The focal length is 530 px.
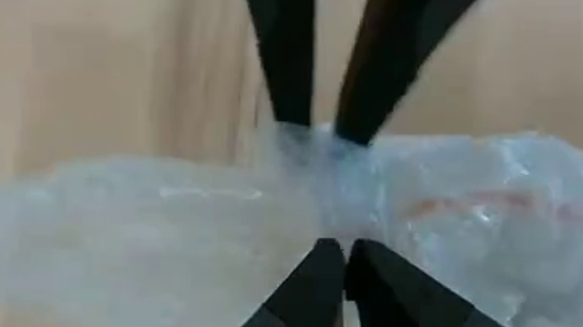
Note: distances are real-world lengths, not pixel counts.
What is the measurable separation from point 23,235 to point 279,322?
0.413ft

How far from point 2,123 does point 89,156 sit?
2.8cm

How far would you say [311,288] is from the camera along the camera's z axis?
3.15 inches

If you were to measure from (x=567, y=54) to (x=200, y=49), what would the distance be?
122mm

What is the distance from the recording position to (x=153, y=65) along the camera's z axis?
0.169 meters

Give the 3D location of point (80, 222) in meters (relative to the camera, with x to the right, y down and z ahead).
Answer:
(-0.065, 0.018, 0.164)

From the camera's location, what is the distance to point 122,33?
6.65 inches

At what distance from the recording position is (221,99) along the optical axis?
0.170 meters

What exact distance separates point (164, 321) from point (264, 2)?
4.61 inches

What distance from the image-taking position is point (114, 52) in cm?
16.8

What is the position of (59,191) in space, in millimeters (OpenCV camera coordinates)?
(-72, 9, 165)

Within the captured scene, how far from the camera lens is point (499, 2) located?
0.568 feet

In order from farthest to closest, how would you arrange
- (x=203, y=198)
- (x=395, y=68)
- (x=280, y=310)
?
(x=203, y=198) > (x=395, y=68) > (x=280, y=310)

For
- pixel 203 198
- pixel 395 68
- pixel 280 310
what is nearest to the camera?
pixel 280 310

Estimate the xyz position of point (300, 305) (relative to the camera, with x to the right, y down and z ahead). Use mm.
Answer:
(1, 20, 75)

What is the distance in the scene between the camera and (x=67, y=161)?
166 millimetres

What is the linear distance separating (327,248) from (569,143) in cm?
11.4

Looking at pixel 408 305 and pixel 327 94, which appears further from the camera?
pixel 327 94

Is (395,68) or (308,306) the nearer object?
(308,306)

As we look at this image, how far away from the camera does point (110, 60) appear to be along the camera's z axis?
16.8 cm

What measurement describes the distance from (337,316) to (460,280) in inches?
3.55

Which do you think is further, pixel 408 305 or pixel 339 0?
pixel 339 0

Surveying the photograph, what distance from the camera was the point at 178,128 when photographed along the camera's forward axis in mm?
168
